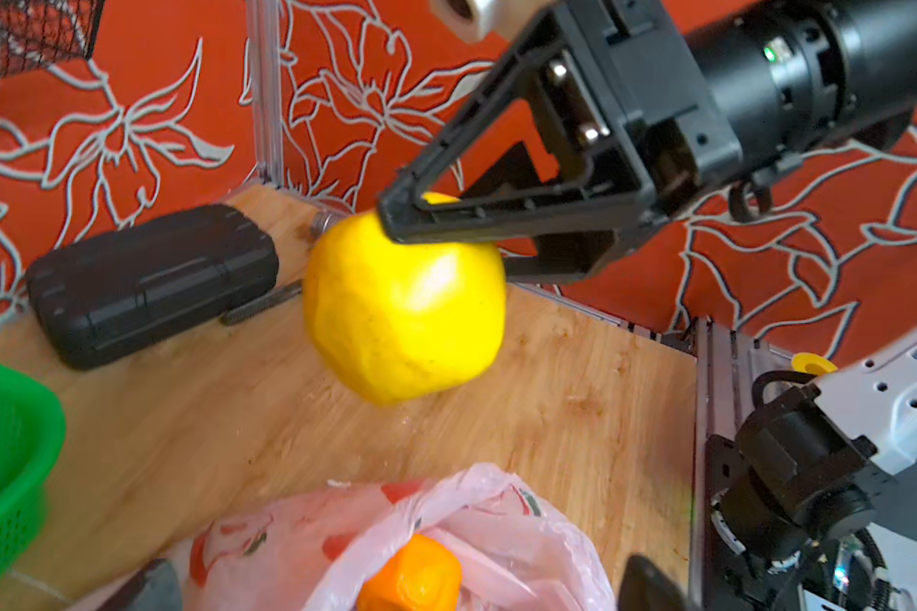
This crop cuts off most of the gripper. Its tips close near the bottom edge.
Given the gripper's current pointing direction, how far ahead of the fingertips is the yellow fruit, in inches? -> 3.3
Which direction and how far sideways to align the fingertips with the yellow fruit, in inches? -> right by 0.2
